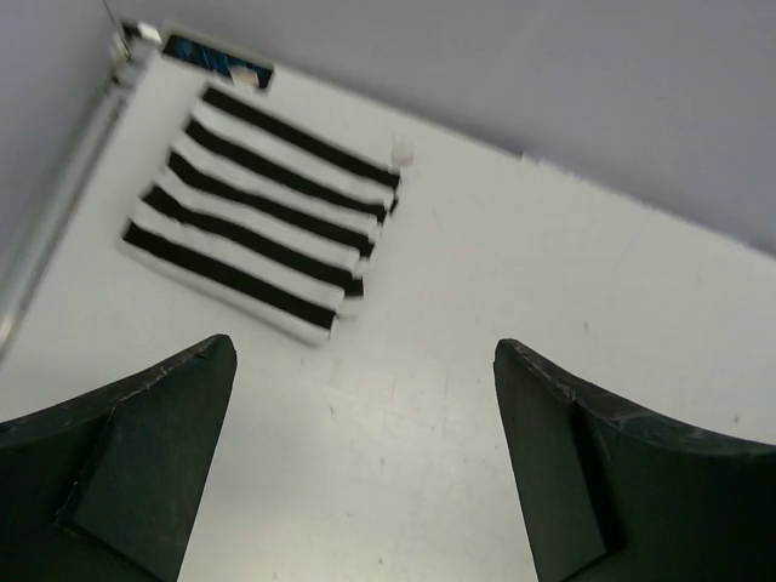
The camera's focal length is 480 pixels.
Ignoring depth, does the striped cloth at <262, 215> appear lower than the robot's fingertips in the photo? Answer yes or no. no
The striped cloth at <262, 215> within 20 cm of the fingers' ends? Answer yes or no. no
